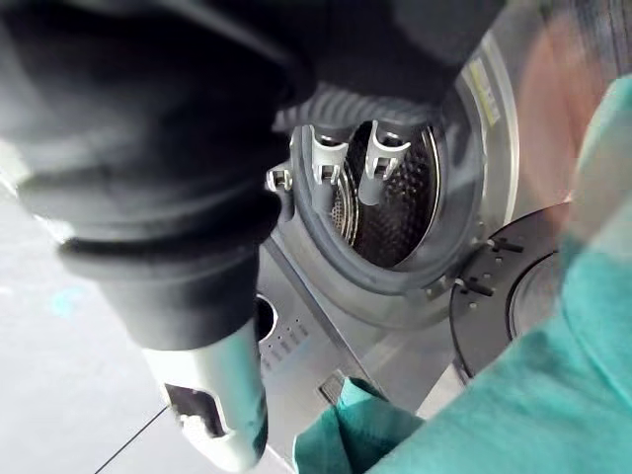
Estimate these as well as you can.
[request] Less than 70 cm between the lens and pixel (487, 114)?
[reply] yes
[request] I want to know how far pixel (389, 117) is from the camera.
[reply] ~9 cm
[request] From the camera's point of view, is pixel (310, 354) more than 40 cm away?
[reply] no
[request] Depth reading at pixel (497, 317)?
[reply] ~38 cm
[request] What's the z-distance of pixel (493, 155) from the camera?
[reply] ~51 cm
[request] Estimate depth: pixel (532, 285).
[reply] ~38 cm
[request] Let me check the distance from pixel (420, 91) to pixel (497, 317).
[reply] ~39 cm
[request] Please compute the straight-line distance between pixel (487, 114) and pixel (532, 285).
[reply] ~29 cm
